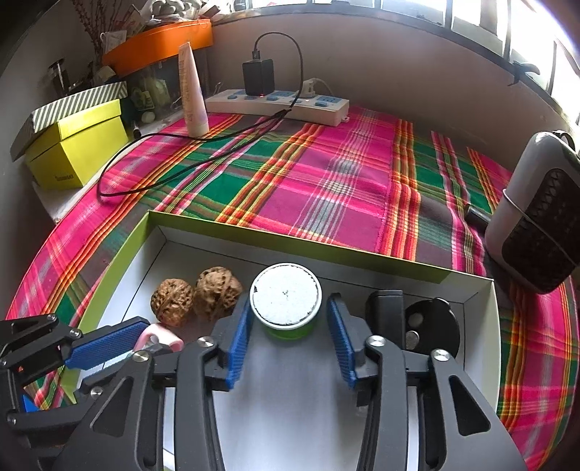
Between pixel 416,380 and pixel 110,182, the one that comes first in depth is pixel 416,380.
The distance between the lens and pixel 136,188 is 0.214 m.
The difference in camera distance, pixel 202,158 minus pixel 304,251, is 0.116 m.
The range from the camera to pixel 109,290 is 0.110 m.
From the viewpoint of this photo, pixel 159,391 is 0.059 m away.
